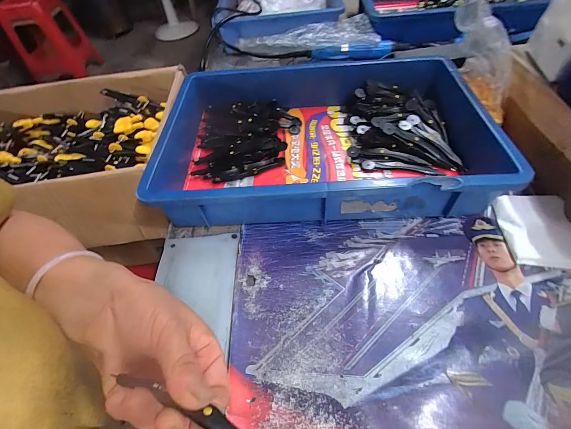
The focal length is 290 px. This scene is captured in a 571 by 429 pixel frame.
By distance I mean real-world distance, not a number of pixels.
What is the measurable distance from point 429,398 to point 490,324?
0.099m

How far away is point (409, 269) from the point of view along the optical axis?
1.104ft

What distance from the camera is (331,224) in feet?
1.242

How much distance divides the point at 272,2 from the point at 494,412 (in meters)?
0.899

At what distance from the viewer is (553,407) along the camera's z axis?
0.819ft

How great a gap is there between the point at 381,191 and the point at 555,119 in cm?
24.2

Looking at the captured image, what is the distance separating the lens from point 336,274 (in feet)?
1.112

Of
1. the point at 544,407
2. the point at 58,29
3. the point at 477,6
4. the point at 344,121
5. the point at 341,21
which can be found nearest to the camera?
the point at 544,407

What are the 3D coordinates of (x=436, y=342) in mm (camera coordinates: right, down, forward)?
(148, 126, 289)

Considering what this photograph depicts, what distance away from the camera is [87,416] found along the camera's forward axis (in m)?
0.206

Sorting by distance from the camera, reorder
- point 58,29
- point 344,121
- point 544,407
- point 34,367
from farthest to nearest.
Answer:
point 58,29 → point 344,121 → point 544,407 → point 34,367

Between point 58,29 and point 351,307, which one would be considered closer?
point 351,307

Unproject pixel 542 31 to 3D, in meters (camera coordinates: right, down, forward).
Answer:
(0.325, -0.231, 0.373)

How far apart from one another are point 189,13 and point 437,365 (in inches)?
98.61

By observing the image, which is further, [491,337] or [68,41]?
[68,41]

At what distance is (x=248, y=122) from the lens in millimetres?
467

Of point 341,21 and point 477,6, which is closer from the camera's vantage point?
point 477,6

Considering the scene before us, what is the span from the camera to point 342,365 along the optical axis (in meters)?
0.281

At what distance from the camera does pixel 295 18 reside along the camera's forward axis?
62.7cm

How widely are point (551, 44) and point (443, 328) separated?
36.6 centimetres

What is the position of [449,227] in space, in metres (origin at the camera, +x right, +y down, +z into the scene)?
(0.204, 0.016, 0.365)

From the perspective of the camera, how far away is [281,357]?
290 millimetres

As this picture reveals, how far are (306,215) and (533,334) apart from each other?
25.6cm
